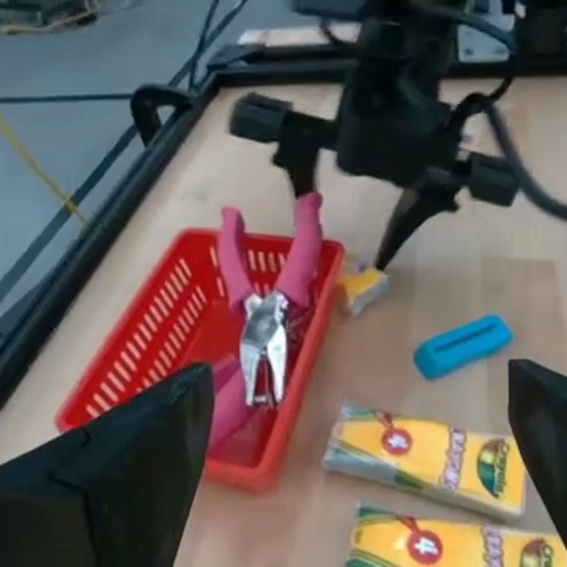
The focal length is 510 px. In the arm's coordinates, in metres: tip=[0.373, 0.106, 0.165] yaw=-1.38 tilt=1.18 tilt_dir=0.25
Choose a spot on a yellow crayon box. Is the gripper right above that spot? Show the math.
Yellow crayon box: at (397, 541)
Going straight down, the gripper lands: below the picture
Gap right in the picture ≈ 0.007 m
Gap up in the picture ≈ 0.020 m
Picture right, in the arm's axes = (cos(yaw), sin(yaw)) = (cos(-1.38), sin(-1.38)) = (0.190, -0.982)
Picture up, in the arm's axes = (-sin(yaw), cos(yaw)) = (0.982, 0.190)
Move = gap right × picture right + gap up × picture up = 0.007 × (0.190, -0.982) + 0.020 × (0.982, 0.190) = (0.021, -0.003) m
New position = tip + move = (0.373, 0.106) + (0.021, -0.003) = (0.394, 0.103) m
Distance to move = √(0.021² + (-0.003)²) = 0.021 m
Lined up (within 0.02 m)? 0.021 ≥ 0.02, so no
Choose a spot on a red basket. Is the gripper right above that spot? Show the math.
Red basket: at (177, 329)
Going straight down, the gripper lands: below the picture
Gap right in the picture ≈ -0.116 m
Gap up in the picture ≈ 0.155 m
Picture right, in the arm's axes = (cos(yaw), sin(yaw)) = (cos(-1.38), sin(-1.38)) = (0.190, -0.982)
Picture up, in the arm's axes = (-sin(yaw), cos(yaw)) = (0.982, 0.190)
Move = gap right × picture right + gap up × picture up = -0.116 × (0.190, -0.982) + 0.155 × (0.982, 0.190) = (0.130, 0.143) m
New position = tip + move = (0.373, 0.106) + (0.130, 0.143) = (0.503, 0.249) m
Distance to move = √(0.130² + 0.143²) = 0.193 m
Lined up (within 0.02 m)? 0.193 ≥ 0.02, so no
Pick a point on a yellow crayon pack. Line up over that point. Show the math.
Yellow crayon pack: at (411, 454)
Going straight down, the gripper lands: below the picture
Gap right in the picture ≈ 0.019 m
Gap up in the picture ≈ 0.060 m
Picture right, in the arm's axes = (cos(yaw), sin(yaw)) = (cos(-1.38), sin(-1.38)) = (0.190, -0.982)
Picture up, in the arm's axes = (-sin(yaw), cos(yaw)) = (0.982, 0.190)
Move = gap right × picture right + gap up × picture up = 0.019 × (0.190, -0.982) + 0.060 × (0.982, 0.190) = (0.063, -0.007) m
New position = tip + move = (0.373, 0.106) + (0.063, -0.007) = (0.436, 0.099) m
Distance to move = √(0.063² + (-0.007)²) = 0.063 m
Lined up before moving (within 0.02 m)? 0.063 ≥ 0.02, so no
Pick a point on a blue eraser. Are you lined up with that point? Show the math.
Blue eraser: at (479, 339)
Going straight down, the gripper lands: below the picture
Gap right in the picture ≈ 0.070 m
Gap up in the picture ≈ 0.133 m
Picture right, in the arm's axes = (cos(yaw), sin(yaw)) = (cos(-1.38), sin(-1.38)) = (0.190, -0.982)
Picture up, in the arm's axes = (-sin(yaw), cos(yaw)) = (0.982, 0.190)
Move = gap right × picture right + gap up × picture up = 0.070 × (0.190, -0.982) + 0.133 × (0.982, 0.190) = (0.144, -0.043) m
New position = tip + move = (0.373, 0.106) + (0.144, -0.043) = (0.517, 0.063) m
Distance to move = √(0.144² + (-0.043)²) = 0.150 m
Lined up (within 0.02 m)? 0.150 ≥ 0.02, so no
